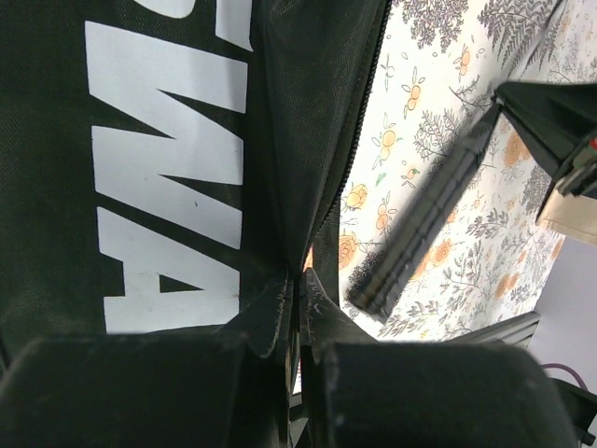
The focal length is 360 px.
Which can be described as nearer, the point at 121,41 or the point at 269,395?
the point at 269,395

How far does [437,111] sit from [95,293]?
24.6cm

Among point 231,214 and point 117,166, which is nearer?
point 117,166

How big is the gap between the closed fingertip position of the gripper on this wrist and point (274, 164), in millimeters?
47

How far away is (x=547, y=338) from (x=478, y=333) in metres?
0.33

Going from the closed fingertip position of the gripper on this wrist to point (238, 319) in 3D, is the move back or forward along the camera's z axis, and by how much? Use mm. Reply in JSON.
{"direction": "back", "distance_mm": 59}

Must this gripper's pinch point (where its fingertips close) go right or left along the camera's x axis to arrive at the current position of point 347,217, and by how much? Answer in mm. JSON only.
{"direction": "right", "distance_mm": 33}

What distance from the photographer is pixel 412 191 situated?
0.921 feet

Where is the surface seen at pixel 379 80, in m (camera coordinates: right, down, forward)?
(0.048, -0.088, 0.217)

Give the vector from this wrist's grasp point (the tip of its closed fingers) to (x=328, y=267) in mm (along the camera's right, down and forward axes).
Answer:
(21, 7, 94)

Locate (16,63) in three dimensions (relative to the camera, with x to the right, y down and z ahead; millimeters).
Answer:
(-91, -53, 116)

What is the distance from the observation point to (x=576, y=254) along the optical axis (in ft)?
2.25

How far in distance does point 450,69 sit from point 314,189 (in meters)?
0.18

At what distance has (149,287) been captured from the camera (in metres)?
0.17

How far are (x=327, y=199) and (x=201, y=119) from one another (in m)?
0.06

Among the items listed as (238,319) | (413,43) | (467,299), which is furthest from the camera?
(467,299)

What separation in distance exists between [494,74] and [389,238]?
166 millimetres

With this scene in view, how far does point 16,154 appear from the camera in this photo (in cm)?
12.4

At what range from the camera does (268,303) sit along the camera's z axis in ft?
0.33

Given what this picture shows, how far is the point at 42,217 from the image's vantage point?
5.32 inches

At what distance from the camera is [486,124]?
28.8cm

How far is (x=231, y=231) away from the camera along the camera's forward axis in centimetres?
17.4

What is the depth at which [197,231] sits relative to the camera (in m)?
0.17

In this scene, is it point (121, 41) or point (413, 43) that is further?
point (413, 43)

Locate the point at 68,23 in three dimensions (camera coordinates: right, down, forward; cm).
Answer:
(-7.7, -6.8, 12.0)

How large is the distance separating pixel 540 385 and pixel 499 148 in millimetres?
377

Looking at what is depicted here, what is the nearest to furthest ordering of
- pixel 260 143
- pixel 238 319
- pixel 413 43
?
pixel 238 319
pixel 260 143
pixel 413 43
